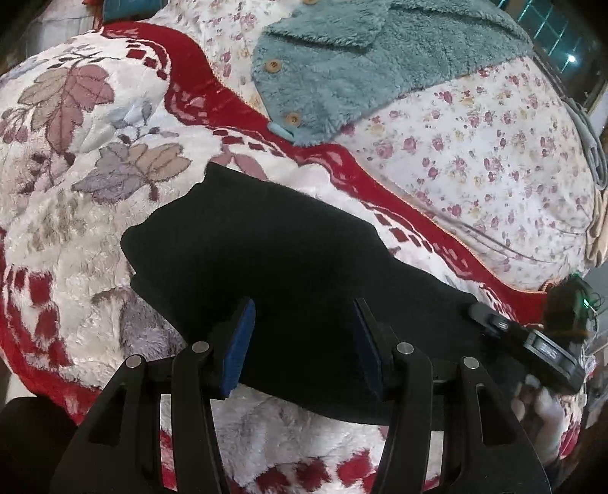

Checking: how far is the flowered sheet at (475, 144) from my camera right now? 13.4 inches
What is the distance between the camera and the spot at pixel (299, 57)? 12.1 inches
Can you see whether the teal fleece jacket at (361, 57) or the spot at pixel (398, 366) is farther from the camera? The teal fleece jacket at (361, 57)
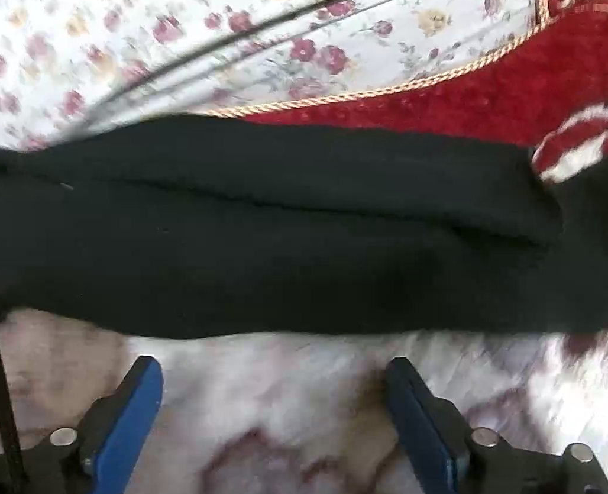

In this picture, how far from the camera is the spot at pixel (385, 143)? 8.0 inches
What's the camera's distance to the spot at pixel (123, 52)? 10.4 inches
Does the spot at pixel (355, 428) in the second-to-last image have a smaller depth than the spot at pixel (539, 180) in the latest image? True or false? True
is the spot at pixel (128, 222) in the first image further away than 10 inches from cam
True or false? False
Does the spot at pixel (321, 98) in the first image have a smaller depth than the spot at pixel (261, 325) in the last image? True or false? False
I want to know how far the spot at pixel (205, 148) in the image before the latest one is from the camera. 9.4 inches
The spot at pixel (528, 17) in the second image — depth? 9.5 inches
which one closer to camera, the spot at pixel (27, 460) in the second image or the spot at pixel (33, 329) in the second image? The spot at pixel (27, 460) in the second image
